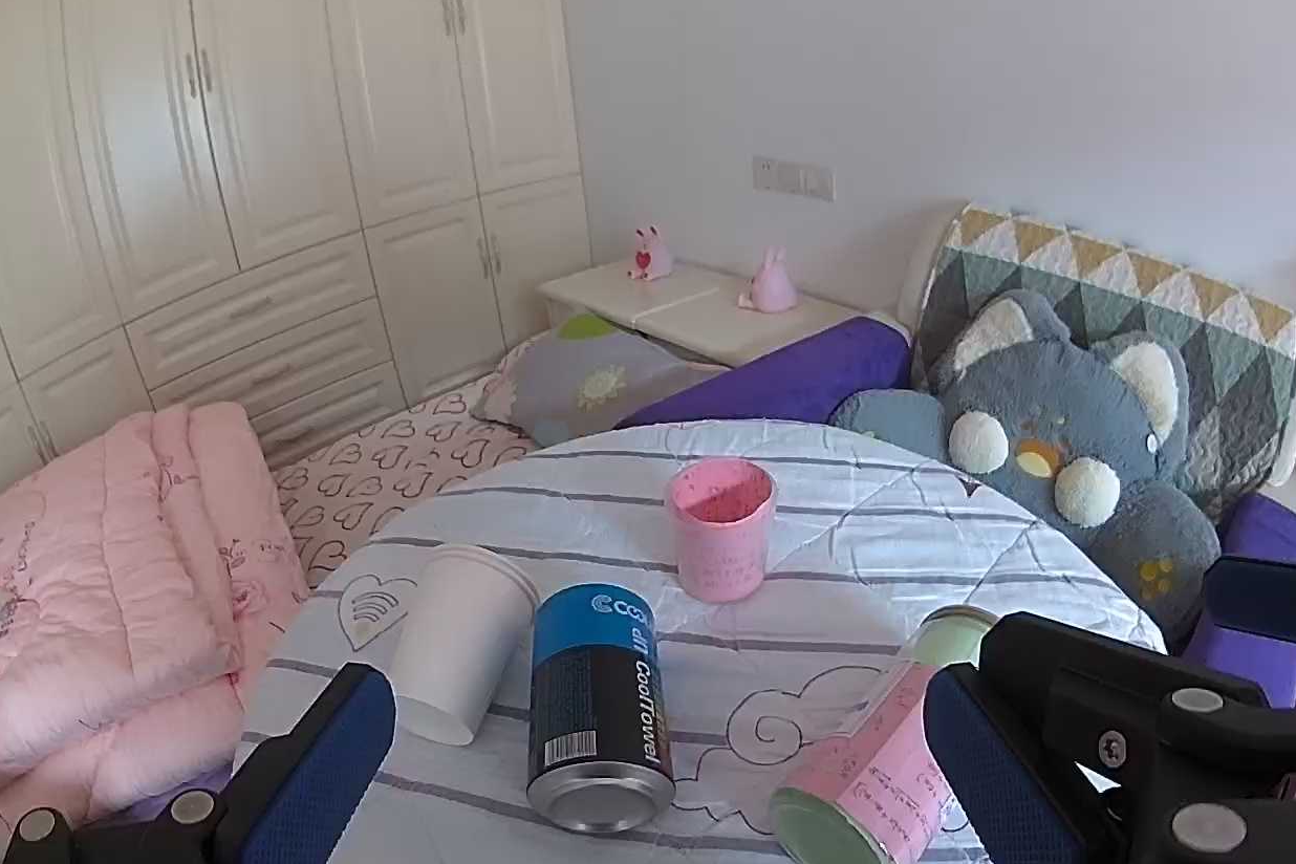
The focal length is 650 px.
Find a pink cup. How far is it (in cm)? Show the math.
Position in the image: (718, 504)
Edge pixels: (719, 458), (719, 602)
Span in the image = 602 - 458 = 144 px
True span ≈ 8.9 cm
Distance = focal length · true span / span in the image = 650 · 8.9 / 144 = 40.2 cm
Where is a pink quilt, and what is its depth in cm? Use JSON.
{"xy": [147, 561], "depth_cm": 74.4}
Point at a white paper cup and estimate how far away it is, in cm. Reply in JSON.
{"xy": [473, 608], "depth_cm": 32.1}
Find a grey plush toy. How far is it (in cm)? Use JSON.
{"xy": [1079, 433], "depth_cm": 74.0}
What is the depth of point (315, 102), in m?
1.45
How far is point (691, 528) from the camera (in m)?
0.36
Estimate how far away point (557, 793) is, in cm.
24.5
